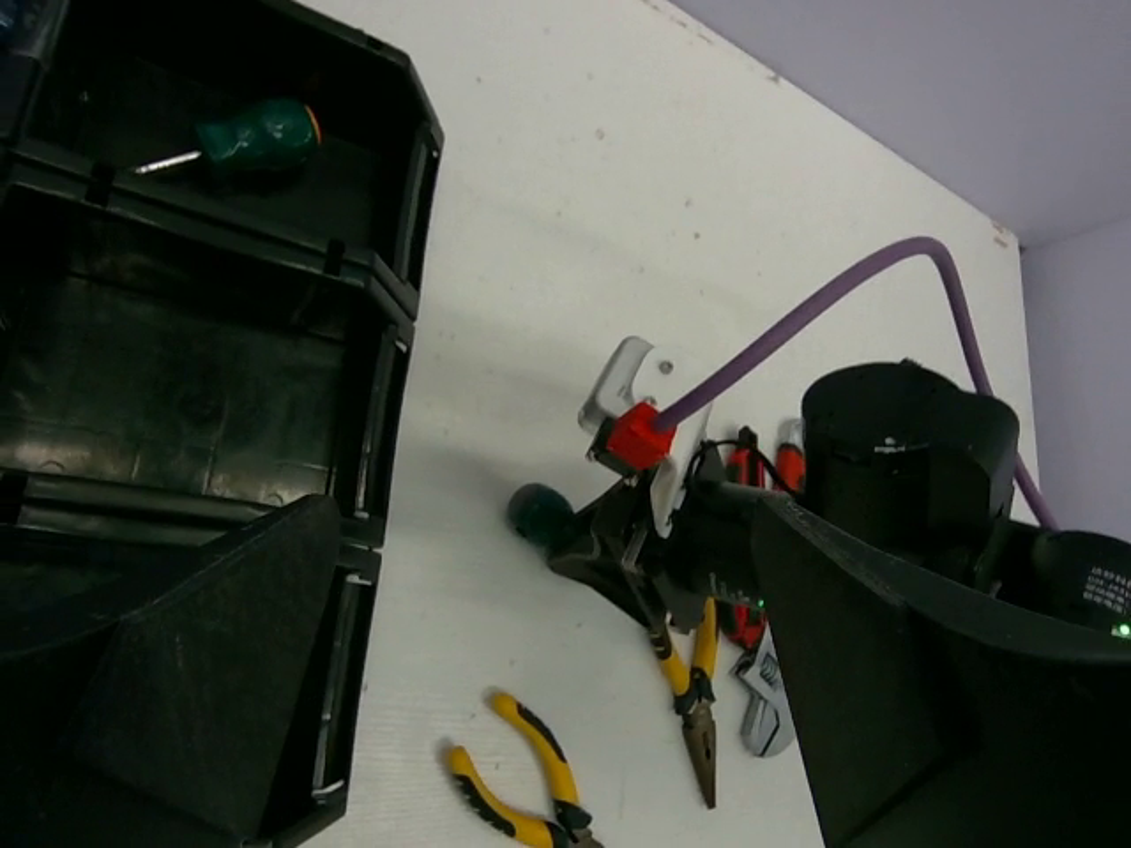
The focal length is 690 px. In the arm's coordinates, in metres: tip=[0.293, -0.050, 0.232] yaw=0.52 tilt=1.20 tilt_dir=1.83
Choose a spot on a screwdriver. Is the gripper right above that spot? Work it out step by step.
Screwdriver: at (273, 136)
Spot straight below the gripper: (303, 561)
Error right in the image ≈ -0.040 m
Error up in the image ≈ 0.205 m
Image right, in the arm's axes = (cos(yaw), sin(yaw)) = (cos(0.52), sin(0.52)) = (0.868, 0.497)
Image up, in the arm's axes = (-sin(yaw), cos(yaw)) = (-0.497, 0.868)
Move = error right × image right + error up × image up = -0.040 × (0.868, 0.497) + 0.205 × (-0.497, 0.868) = (-0.137, 0.158) m
Target = tip + move = (0.293, -0.050) + (-0.137, 0.158) = (0.156, 0.108) m
Distance to move = √((-0.137)² + 0.158²) = 0.209 m
Lined up (within 0.02 m)? 0.209 ≥ 0.02, so no
